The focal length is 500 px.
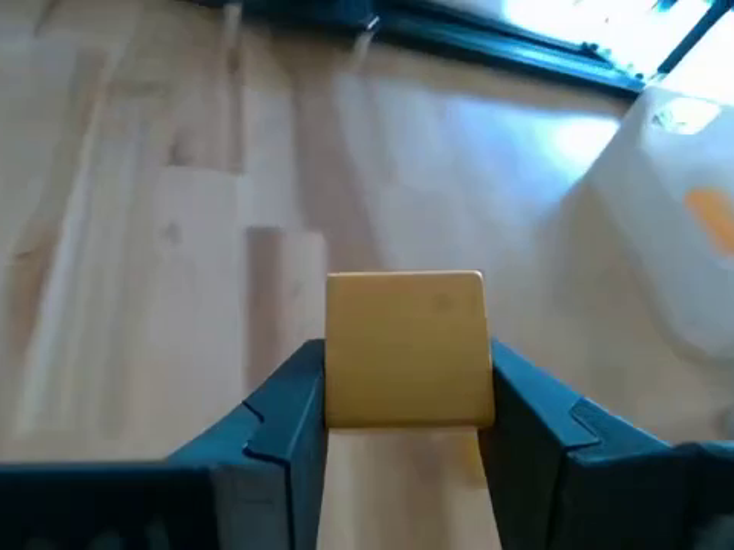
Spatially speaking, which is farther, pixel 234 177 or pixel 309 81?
pixel 309 81

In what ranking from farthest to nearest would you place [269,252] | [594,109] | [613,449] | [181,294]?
1. [594,109]
2. [269,252]
3. [181,294]
4. [613,449]

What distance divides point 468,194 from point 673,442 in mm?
199

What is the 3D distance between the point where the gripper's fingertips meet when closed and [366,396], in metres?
0.022

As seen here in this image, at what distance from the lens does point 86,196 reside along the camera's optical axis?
0.250 meters

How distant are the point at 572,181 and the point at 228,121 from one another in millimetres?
278

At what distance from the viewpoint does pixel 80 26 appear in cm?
32.4

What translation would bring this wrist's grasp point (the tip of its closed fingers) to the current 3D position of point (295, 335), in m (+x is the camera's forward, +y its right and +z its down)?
(0.137, -0.042, 0.011)

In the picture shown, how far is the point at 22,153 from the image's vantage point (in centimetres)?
25.1

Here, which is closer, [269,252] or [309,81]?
[269,252]

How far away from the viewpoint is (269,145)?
31.9cm

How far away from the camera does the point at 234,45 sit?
369 millimetres

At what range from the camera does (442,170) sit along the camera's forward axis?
36.5 centimetres

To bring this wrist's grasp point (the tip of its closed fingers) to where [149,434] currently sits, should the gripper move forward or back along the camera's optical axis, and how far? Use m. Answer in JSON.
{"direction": "forward", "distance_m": 0.087}

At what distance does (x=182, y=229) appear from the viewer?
258 mm

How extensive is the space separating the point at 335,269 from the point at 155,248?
0.313 feet

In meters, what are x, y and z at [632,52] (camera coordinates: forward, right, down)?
(0.593, 0.312, -0.262)

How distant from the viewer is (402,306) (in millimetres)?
94

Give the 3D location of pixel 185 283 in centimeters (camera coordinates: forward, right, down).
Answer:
(24.1, -8.9, 0.4)

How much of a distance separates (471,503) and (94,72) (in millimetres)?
327

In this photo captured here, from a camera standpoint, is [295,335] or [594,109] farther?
[594,109]

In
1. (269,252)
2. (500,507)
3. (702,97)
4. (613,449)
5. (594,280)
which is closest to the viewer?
(613,449)

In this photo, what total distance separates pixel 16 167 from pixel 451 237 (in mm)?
250

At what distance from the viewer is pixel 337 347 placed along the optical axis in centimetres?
9.2

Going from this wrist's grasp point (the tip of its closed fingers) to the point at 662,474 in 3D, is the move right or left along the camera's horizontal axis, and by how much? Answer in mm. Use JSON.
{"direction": "right", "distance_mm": 21}

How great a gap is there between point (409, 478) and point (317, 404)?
0.161 meters

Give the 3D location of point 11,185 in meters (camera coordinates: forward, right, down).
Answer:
(0.238, -0.176, -0.044)
